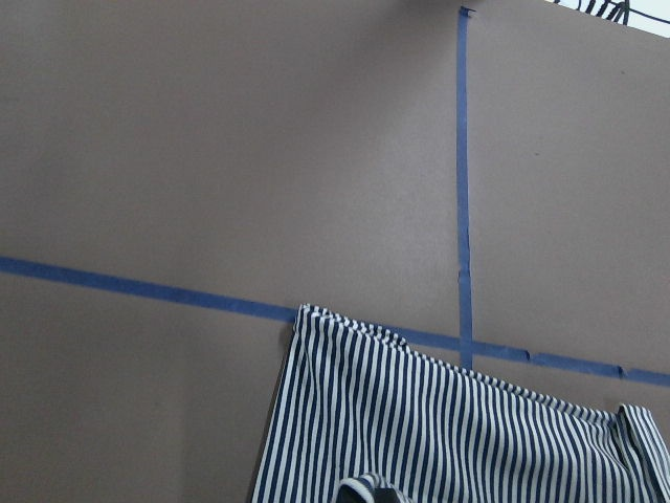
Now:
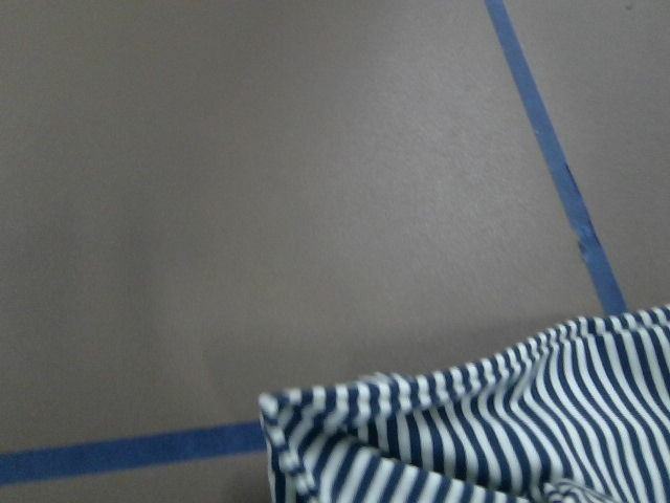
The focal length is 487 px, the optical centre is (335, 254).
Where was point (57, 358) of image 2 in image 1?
[165, 190]
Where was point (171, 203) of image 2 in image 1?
[241, 133]
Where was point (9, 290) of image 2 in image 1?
[144, 148]
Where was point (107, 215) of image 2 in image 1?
[205, 128]
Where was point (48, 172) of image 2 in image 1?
[175, 94]
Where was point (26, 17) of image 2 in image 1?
out of view
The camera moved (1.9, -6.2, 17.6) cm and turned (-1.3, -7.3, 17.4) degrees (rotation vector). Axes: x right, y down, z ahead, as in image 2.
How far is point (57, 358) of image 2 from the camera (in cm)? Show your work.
Match in image 1: (165, 190)
Lens distortion: small
With the camera's turn undone = (165, 190) rotated by (1.3, 7.3, -17.4) degrees = (218, 224)
Parallax in x = 218 - 57 = 161 px
Pixels from centre = 218 - 335 = -117 px
Depth = (focal length · move right - pixels from centre · move ahead) / parallax = (487 · 1.9 - (-117) · 17.6) / 161 = (925.3 - (-2059.2)) / 161 = 2984.5 / 161 = 18.5 cm
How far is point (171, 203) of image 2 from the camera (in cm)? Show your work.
Match in image 1: (241, 133)
Lens distortion: small
With the camera's turn undone = (241, 133) rotated by (1.3, 7.3, -17.4) degrees = (270, 148)
Parallax in x = 270 - 171 = 99 px
Pixels from centre = 270 - 335 = -65 px
Depth = (focal length · move right - pixels from centre · move ahead) / parallax = (487 · 1.9 - (-65) · 17.6) / 99 = (925.3 - (-1144)) / 99 = 2069.3 / 99 = 20.9 cm
